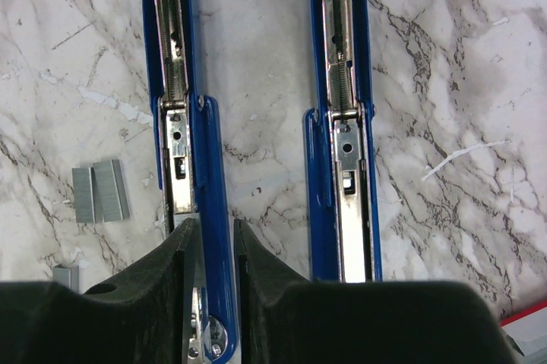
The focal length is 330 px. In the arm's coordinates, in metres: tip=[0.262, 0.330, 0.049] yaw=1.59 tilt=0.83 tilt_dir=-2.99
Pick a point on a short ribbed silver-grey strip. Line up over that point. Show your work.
Short ribbed silver-grey strip: pixel (109, 177)
Going straight down, the gripper lands at: (227, 216)
Gap right in the image ≈ -0.068 m
Gap up in the image ≈ 0.021 m
Image right, in the arm's axes = (cos(yaw), sin(yaw)) = (cos(1.59), sin(1.59)) = (-0.019, 1.000)
Image up, in the arm's axes = (-sin(yaw), cos(yaw)) = (-1.000, -0.019)
Move = gap right · image right + gap up · image up = -0.068 · (-0.019, 1.000) + 0.021 · (-1.000, -0.019) = (-0.020, -0.068) m
Target = tip + move = (0.262, 0.330) + (-0.020, -0.068) = (0.242, 0.262) m
Distance to move = √((-0.020)² + (-0.068)²) = 0.071 m
Lined up before the move (within 0.02 m)? 0.071 ≥ 0.02, so no
